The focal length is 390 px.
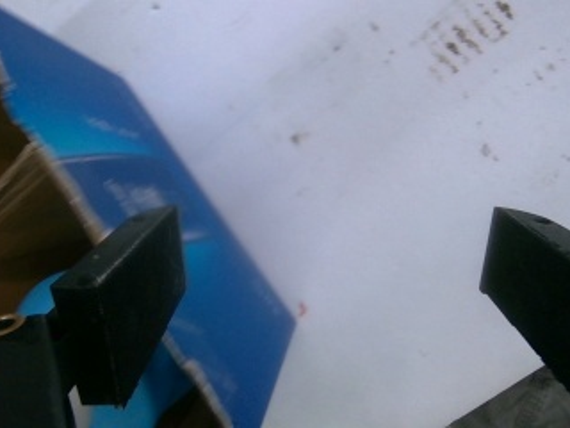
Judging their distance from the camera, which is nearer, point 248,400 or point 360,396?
point 248,400

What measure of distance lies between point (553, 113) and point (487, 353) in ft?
0.62

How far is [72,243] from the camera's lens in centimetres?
27.1

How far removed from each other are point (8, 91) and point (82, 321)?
0.14 m

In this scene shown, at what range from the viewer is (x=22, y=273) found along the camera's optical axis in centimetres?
23.2

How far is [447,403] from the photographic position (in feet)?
0.98

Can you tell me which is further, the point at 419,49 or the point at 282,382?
the point at 282,382

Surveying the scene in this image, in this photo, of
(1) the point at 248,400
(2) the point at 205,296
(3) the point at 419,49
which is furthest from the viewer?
(3) the point at 419,49

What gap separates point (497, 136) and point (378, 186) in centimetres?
9.5

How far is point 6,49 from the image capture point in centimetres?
17.9

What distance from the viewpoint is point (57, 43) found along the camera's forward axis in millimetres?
238

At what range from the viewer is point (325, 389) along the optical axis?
0.31 metres

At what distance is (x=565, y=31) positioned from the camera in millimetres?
272

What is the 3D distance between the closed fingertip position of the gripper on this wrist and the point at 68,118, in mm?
153

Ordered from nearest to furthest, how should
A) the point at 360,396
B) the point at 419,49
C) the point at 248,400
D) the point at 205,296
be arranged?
the point at 248,400
the point at 205,296
the point at 419,49
the point at 360,396

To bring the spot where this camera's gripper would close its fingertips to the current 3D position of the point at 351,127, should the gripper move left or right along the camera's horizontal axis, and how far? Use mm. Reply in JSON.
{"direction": "right", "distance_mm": 39}

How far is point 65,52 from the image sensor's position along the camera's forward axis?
240mm

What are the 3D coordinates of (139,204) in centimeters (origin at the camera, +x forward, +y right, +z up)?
(20.2, -7.5, 0.5)

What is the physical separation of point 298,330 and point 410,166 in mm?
156

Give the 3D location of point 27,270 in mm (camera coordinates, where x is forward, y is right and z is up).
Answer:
(237, -156, -34)

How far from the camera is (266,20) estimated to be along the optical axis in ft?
0.98

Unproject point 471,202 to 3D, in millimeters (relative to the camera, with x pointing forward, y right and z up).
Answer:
(288, 141, 9)

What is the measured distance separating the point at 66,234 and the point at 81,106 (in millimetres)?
90

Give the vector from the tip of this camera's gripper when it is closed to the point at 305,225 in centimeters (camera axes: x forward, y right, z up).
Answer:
(19.2, 0.4, -0.2)

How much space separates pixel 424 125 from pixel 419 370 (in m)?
0.19

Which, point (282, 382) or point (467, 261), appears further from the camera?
point (282, 382)

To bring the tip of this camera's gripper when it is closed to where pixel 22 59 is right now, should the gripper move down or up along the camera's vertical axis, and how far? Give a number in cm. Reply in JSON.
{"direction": "up", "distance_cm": 8.1}
